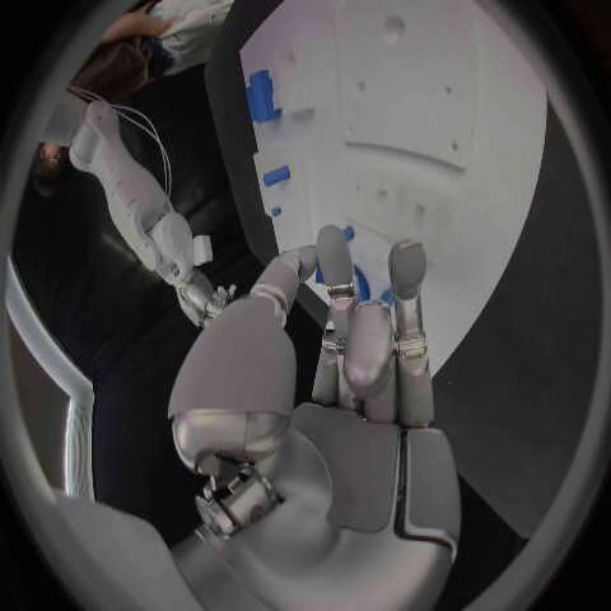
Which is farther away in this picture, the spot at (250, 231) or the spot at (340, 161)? the spot at (250, 231)
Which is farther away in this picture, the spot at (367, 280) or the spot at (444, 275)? the spot at (367, 280)
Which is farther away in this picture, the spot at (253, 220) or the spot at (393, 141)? the spot at (253, 220)
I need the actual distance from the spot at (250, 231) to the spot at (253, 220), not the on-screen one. 8.8 centimetres
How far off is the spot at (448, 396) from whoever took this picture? 17.6 centimetres
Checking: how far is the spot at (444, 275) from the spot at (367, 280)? 9.6 centimetres
